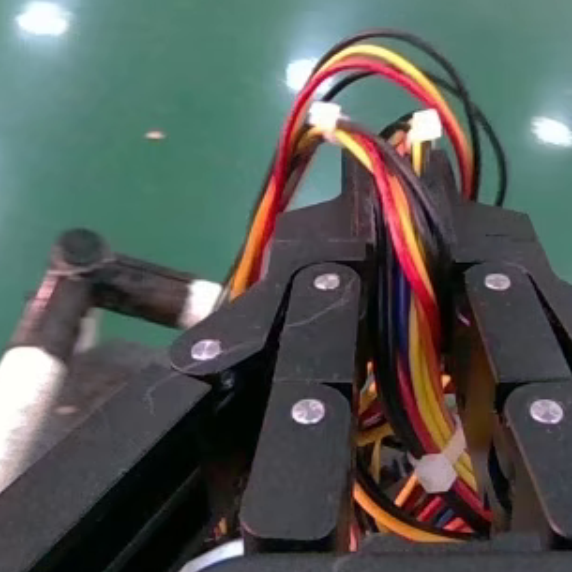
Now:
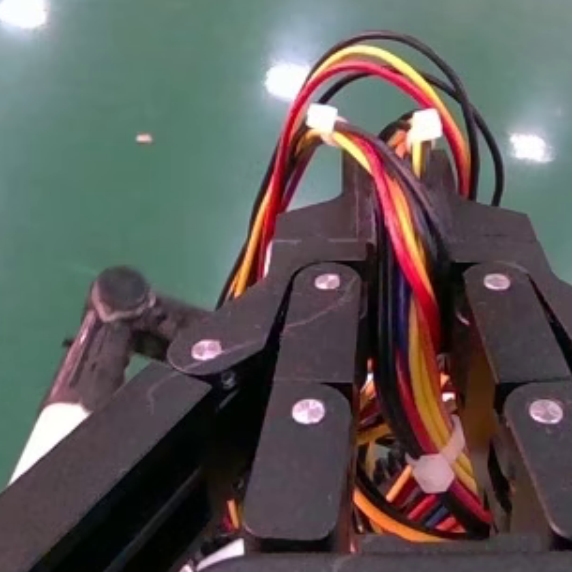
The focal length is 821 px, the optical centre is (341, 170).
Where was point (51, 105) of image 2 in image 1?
[68, 108]
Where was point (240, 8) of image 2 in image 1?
[251, 5]
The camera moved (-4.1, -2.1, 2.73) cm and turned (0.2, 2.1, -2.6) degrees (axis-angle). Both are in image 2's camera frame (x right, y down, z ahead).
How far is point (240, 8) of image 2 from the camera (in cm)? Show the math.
In image 1: (251, 5)
Lens distortion: small
Without the rotation = (251, 5) rotated by (-0.2, -2.1, 2.6) degrees = (228, 3)
Shift in x = 228 - 240 = -12 px
Pixels from centre = 228 - 341 = -113 px
Depth = (focal length × move right - pixels from centre × move ahead) / shift = (821 × (-4.1) - (-113) × 2.73) / (-12) = (-3366.1 - (-308.49)) / (-12) = -3057.61 / (-12) = 254.8 cm
